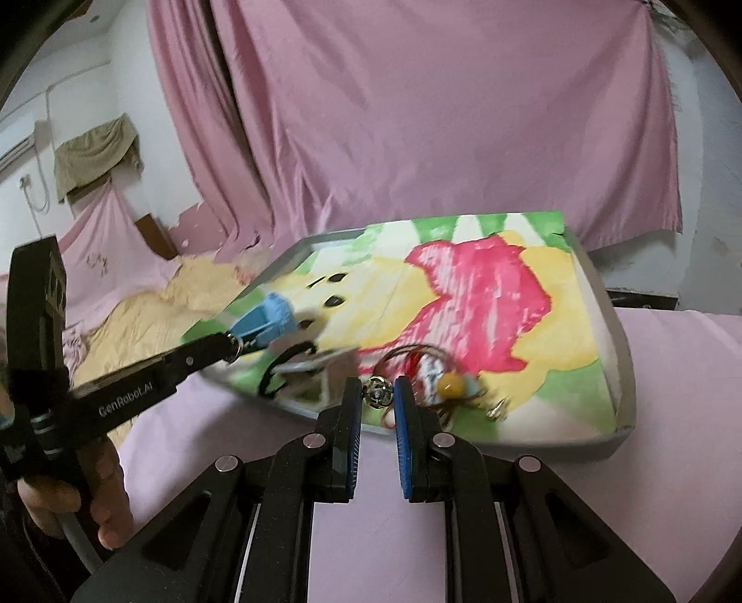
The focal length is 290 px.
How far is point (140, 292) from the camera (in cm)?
149.3
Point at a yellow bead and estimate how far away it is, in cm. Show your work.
Pixel: (452, 386)
Opposite edges: (436, 387), (466, 383)
Span in pixels = sqrt((466 - 436)**2 + (387 - 383)**2) = 30 px
Physical span ~ 1.7 cm
Distance = focal length * physical span / span in pixels = 290 * 1.7 / 30 = 16.4 cm
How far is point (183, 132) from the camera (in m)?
1.12
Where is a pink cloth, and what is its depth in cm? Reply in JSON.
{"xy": [385, 109], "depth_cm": 72.7}
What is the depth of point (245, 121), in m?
0.84
